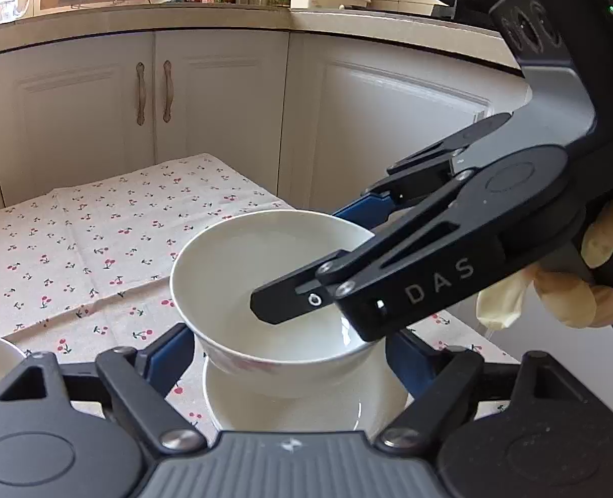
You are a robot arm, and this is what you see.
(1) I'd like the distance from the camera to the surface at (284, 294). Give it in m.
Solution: Approximately 0.147m.
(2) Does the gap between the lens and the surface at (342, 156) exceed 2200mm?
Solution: no
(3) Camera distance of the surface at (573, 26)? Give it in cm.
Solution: Around 7.4cm.
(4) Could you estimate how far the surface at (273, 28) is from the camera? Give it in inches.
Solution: Roughly 32.9in.
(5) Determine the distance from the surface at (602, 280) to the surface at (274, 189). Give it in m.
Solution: It's about 1.055m.
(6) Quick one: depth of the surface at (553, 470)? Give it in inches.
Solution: Looks like 1.7in.
